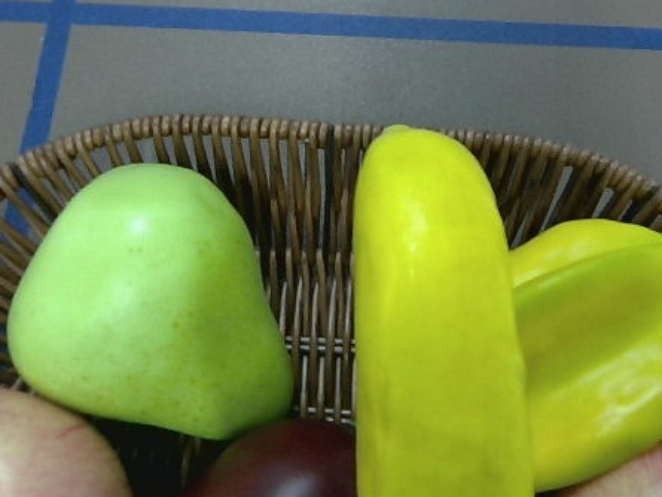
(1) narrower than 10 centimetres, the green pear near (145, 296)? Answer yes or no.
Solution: yes
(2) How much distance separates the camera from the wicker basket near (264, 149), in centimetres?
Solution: approximately 23.2 centimetres
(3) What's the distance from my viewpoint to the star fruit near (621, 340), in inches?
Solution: approximately 6.8 inches
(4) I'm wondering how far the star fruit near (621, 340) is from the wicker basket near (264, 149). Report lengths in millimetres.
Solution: approximately 128 millimetres
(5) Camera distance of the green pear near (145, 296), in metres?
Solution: approximately 0.176 metres
